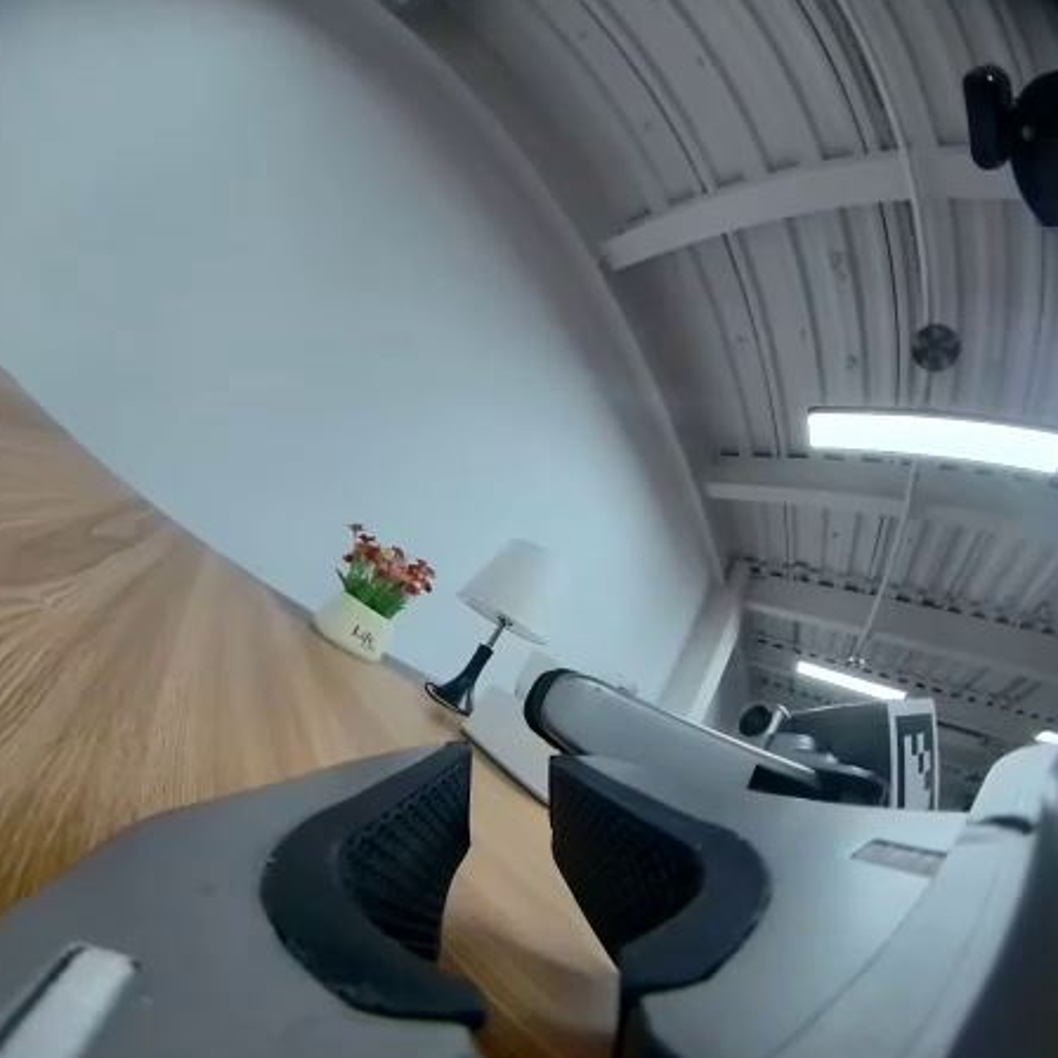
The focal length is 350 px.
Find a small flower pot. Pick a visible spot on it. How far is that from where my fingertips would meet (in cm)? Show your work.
Where the fingertips would meet: pixel (523, 723), depth: about 11.0 cm
Small flower pot: pixel (343, 622), depth: about 52.8 cm
Forward = object depth - fingertip depth = 52.8 - 11.0 = 41.8 cm
Right of the fingertips: about -25.2 cm
Down from the fingertips: about 4.5 cm
Straight-line distance = sqrt(forward^2 + right^2 + down^2) = sqrt(41.8^2 + (-25.2)^2 + 4.5^2) = 49.0 cm
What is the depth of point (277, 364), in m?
0.844
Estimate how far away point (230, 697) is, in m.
0.191
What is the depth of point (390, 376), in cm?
105.2
